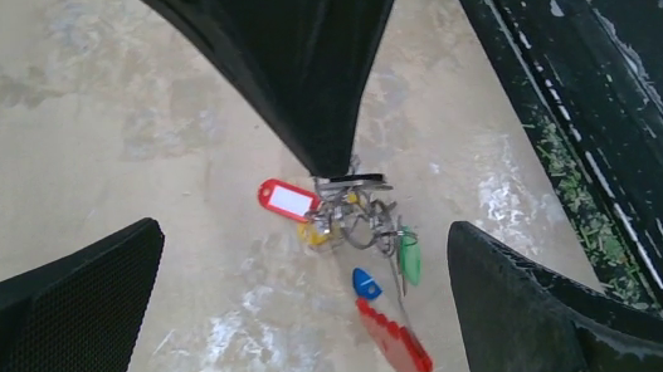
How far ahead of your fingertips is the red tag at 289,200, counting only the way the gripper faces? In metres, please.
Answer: 0.127 meters
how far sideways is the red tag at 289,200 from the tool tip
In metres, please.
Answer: Left by 0.020 meters
